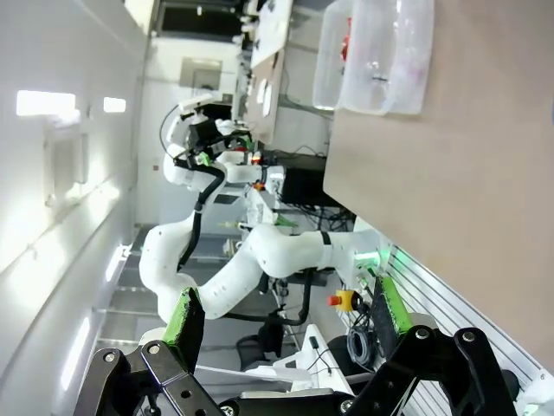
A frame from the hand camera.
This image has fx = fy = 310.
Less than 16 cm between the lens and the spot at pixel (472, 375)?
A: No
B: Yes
B
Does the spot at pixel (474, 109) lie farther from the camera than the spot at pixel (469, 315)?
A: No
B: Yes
A
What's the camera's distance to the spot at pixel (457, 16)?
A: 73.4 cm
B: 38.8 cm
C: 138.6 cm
B
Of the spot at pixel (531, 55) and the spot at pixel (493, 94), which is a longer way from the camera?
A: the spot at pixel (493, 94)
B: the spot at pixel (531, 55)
A
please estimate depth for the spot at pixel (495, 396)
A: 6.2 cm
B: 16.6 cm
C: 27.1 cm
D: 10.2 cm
A
